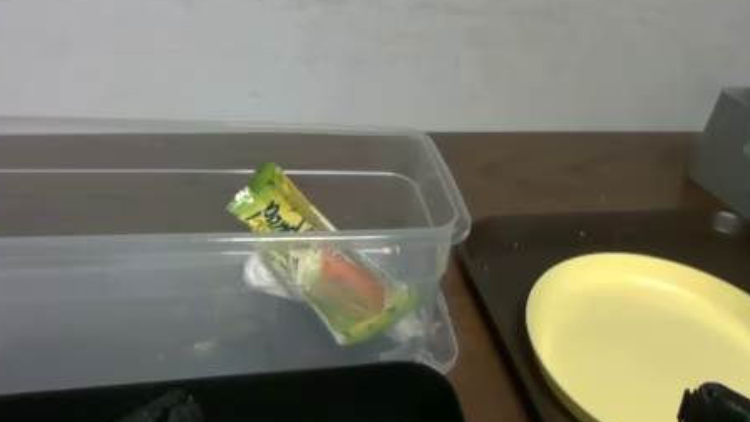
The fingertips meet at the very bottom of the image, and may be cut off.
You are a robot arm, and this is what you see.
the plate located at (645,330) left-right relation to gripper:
Right.
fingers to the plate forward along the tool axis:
9.0 inches.
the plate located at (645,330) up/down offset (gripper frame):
Down: 6.1 inches.
